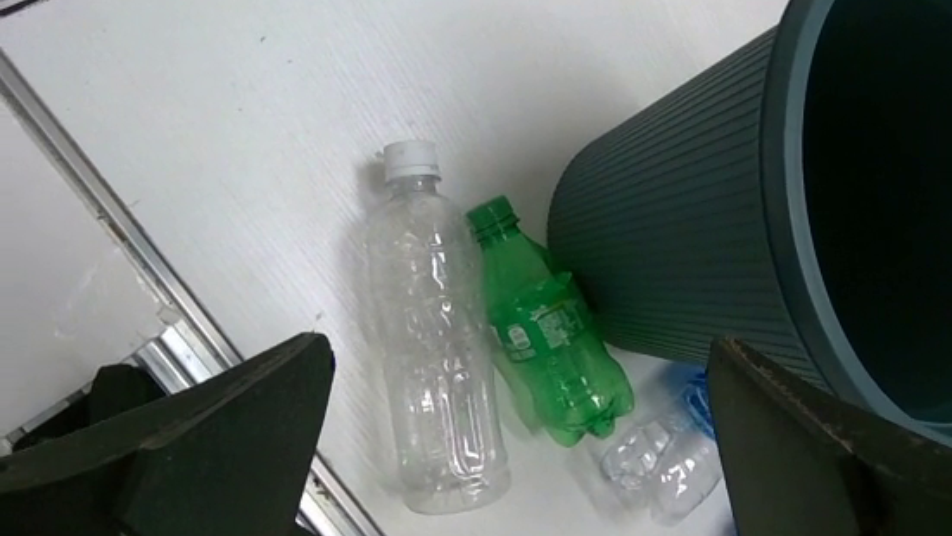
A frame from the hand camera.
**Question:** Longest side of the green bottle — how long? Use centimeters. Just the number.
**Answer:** 15.7

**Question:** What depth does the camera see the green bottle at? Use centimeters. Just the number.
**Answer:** 40.2

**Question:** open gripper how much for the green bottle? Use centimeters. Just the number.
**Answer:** 5.6

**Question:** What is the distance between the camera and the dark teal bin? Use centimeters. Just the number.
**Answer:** 41.9

